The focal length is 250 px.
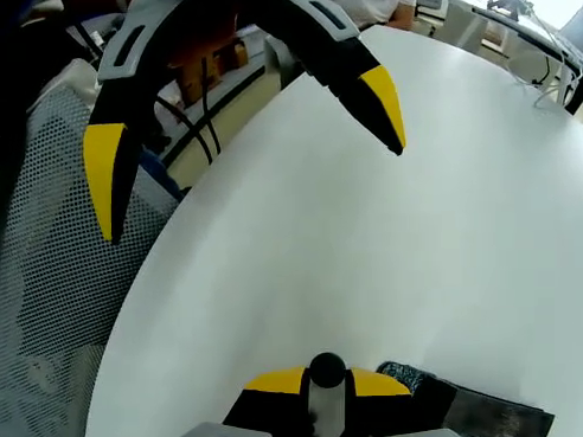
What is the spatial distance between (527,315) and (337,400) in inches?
5.53

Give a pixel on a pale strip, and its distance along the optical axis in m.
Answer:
(322, 419), 0.100 m

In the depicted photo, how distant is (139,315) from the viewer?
14.7cm

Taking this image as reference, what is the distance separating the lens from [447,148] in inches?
7.03

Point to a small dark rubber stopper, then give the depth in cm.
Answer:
[326, 367], 10.2 cm

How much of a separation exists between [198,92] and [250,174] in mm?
1423

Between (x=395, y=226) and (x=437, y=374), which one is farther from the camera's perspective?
(x=395, y=226)

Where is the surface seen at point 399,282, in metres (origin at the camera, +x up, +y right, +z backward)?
(-0.037, 0.063, -0.133)

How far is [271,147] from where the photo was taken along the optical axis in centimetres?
20.1

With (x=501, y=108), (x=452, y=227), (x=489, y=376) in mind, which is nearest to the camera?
(x=489, y=376)

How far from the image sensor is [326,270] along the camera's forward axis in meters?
0.144

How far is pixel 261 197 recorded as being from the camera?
0.177 m

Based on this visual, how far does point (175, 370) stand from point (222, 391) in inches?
1.37

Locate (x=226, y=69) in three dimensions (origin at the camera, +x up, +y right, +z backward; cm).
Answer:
(106.7, -48.3, -152.1)

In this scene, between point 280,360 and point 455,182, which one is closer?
point 280,360

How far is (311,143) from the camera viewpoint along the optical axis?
0.196 meters

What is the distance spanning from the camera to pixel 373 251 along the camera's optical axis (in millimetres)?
145

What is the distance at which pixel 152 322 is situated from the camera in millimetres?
143

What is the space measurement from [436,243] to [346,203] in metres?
0.065
